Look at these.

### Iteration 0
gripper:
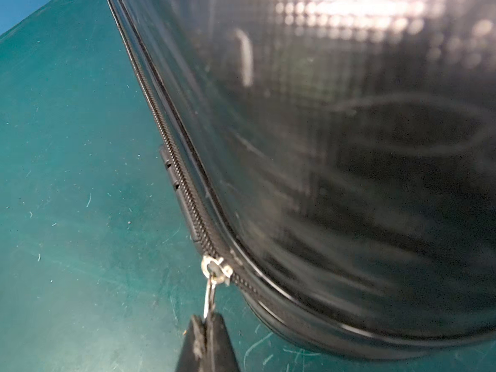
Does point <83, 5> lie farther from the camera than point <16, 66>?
Yep.

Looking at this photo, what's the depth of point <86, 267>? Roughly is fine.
Looks like 9 inches.

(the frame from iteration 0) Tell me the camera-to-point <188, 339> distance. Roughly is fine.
About 3 inches.

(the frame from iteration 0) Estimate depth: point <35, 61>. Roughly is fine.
The camera is 16 inches from point <35, 61>.


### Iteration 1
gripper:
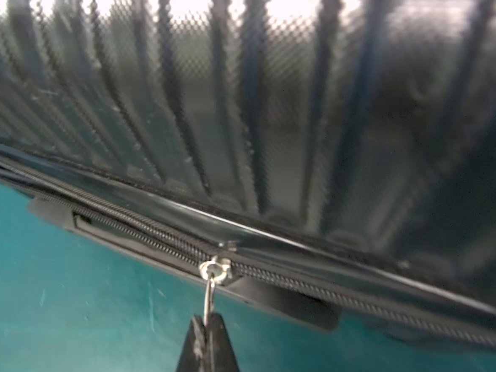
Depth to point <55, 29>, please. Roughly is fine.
About 2 inches.

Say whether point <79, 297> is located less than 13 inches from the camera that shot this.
Yep.

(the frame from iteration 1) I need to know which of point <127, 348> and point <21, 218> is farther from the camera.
It would be point <21, 218>.

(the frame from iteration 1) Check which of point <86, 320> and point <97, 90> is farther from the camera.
The more distant is point <86, 320>.

